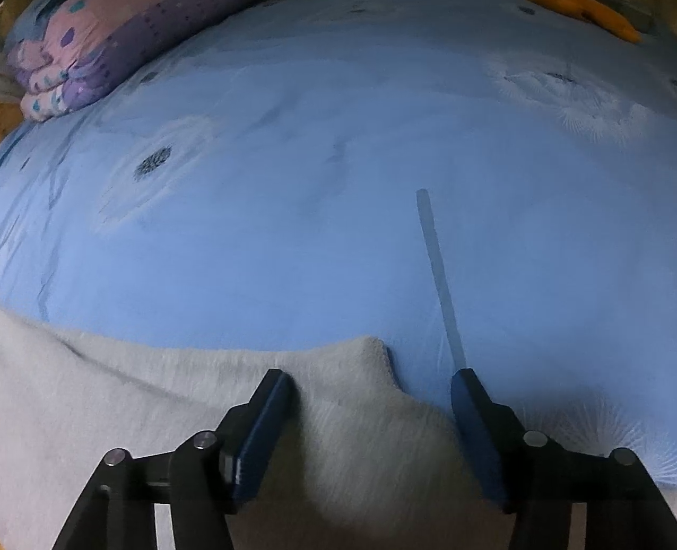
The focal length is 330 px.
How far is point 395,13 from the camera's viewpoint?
377mm

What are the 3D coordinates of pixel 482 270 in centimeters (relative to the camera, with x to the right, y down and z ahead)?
(6.1, -0.2, 13.0)

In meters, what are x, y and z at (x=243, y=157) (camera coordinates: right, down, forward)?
(-0.064, -0.078, 0.201)

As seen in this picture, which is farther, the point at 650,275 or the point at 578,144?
the point at 578,144

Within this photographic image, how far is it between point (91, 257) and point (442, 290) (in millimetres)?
231

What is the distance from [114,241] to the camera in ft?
0.620

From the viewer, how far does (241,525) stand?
0.286 ft

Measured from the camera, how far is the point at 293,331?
5.14 inches

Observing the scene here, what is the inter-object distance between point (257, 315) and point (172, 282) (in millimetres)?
58

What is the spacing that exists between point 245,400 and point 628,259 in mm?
190

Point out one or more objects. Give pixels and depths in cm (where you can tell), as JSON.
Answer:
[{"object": "pants", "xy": [366, 354], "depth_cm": 11.1}, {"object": "thin grey drawstring", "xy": [437, 265], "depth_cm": 13.5}, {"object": "quilt", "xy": [117, 25]}, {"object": "blue dandelion-print sheet", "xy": [372, 121], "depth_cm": 19.8}]

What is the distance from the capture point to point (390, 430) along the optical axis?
0.098 m

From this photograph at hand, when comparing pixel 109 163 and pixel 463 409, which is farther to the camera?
pixel 109 163

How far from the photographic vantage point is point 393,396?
4.04 inches

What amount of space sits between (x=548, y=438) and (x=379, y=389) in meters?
0.057

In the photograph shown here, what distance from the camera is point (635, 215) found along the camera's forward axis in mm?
128

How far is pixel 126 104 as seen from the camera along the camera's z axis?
0.349m

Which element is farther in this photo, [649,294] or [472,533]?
[649,294]
